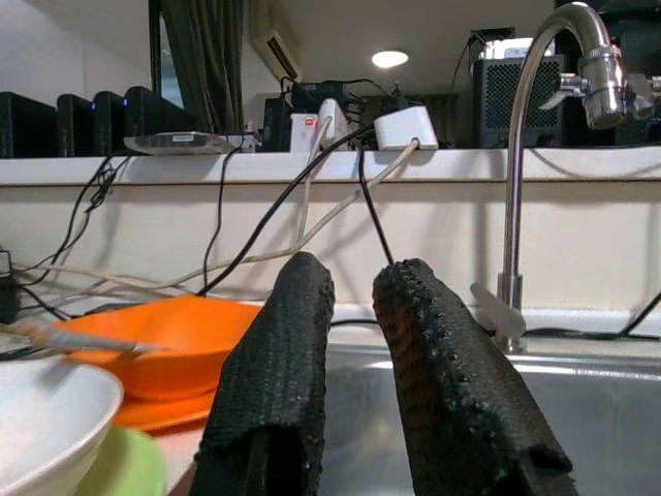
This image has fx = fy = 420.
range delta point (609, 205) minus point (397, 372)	43.3 centimeters.
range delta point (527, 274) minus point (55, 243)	-8.1 centimeters.
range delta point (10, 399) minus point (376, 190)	-31.5 centimeters.
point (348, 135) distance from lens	54.3 centimeters.
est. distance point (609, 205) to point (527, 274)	13.2 centimeters.
